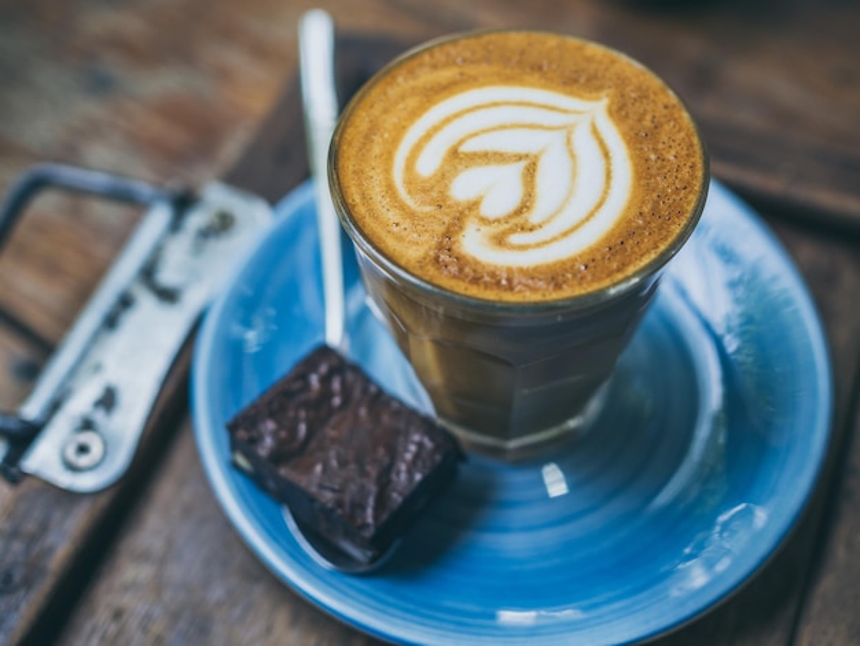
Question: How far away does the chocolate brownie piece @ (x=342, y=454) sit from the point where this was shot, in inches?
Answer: ~11.4 in.

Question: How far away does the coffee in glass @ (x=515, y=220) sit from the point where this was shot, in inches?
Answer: ~10.7 in.

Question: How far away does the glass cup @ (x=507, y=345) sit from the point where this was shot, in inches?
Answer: ~10.8 in.

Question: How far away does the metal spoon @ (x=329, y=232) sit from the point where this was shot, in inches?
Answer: ~13.4 in.

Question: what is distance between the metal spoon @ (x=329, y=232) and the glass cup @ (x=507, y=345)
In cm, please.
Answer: ~8.2 cm.

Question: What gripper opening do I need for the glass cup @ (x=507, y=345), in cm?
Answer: ~8.0 cm.

